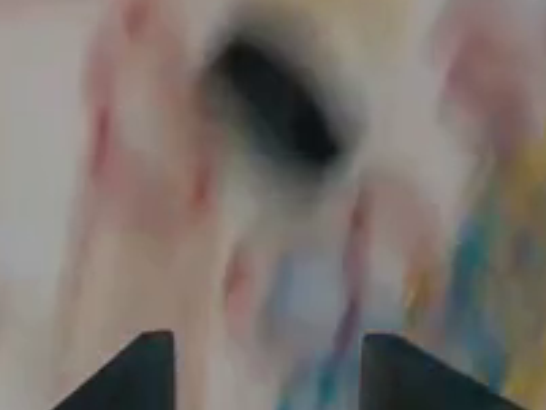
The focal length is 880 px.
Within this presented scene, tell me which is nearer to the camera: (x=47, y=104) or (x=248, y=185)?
(x=47, y=104)

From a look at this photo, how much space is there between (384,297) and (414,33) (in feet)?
0.31

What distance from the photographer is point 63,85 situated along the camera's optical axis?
22.4cm

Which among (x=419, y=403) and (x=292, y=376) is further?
(x=292, y=376)

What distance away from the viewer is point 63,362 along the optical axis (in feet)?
0.67

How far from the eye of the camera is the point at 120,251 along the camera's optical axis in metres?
0.22

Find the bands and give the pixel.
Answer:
[406,185]

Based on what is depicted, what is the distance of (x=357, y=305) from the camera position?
25.2 cm

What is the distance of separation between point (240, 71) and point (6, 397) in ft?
0.37

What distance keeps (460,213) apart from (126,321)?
0.391 ft

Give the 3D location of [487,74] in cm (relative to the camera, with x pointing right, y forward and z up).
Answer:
(7.2, 30.9, 4.4)

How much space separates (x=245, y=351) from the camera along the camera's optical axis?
0.750 ft

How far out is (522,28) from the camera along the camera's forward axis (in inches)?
12.88

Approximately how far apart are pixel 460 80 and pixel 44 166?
0.15m

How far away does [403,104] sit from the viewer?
0.933ft

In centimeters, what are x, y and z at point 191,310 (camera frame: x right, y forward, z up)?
(-2.1, 22.4, -2.7)

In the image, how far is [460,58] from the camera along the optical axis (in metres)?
0.30
